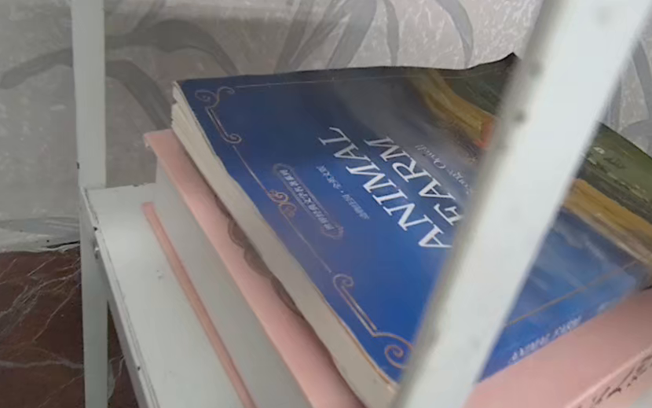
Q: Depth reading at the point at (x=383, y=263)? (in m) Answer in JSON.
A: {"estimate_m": 0.154}
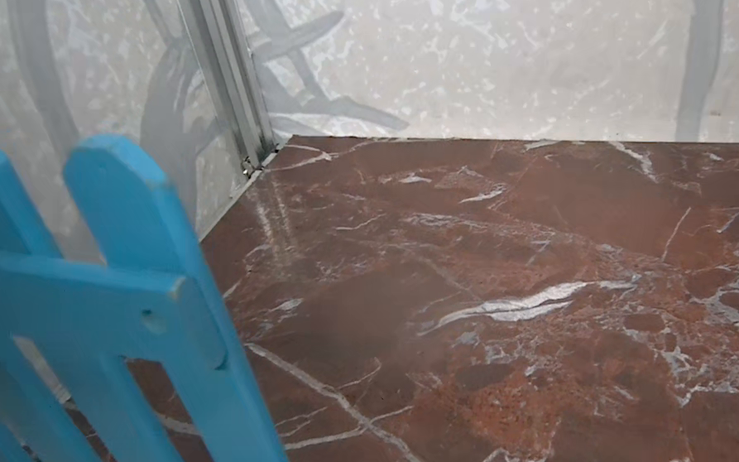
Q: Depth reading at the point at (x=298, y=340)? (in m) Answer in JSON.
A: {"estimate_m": 0.310}
